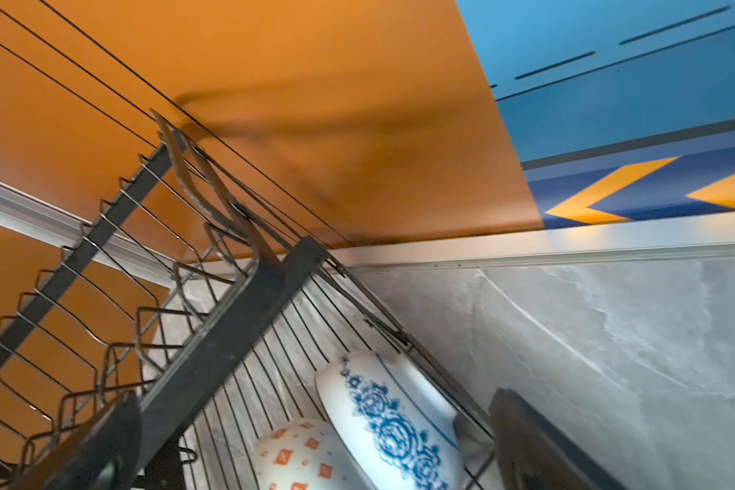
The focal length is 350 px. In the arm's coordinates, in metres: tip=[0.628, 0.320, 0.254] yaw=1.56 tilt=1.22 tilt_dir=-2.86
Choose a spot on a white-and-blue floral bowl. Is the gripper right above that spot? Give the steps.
White-and-blue floral bowl: at (391, 415)
Where the gripper would land: (523, 458)
Gap right in the image ≈ -0.044 m
Gap up in the image ≈ 0.018 m
Image right, in the arm's axes = (cos(yaw), sin(yaw)) = (cos(1.56), sin(1.56)) = (0.011, 1.000)
Image up, in the arm's axes = (-sin(yaw), cos(yaw)) = (-1.000, 0.011)
Move = gap right × image right + gap up × image up = -0.044 × (0.011, 1.000) + 0.018 × (-1.000, 0.011) = (-0.018, -0.044) m
Target = tip + move = (0.628, 0.320) + (-0.018, -0.044) = (0.610, 0.276) m
Length of the move = √((-0.018)² + (-0.044)²) = 0.048 m
Lined up (within 0.02 m)? 0.048 ≥ 0.02, so no
